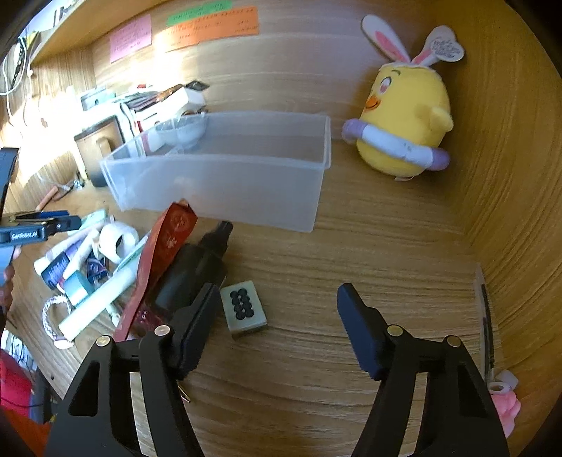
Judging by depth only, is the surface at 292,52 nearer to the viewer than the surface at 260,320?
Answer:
no
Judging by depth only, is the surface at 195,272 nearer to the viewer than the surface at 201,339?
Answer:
no
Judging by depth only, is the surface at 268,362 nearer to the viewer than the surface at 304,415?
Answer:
no
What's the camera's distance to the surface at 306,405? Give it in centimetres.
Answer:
9.9cm
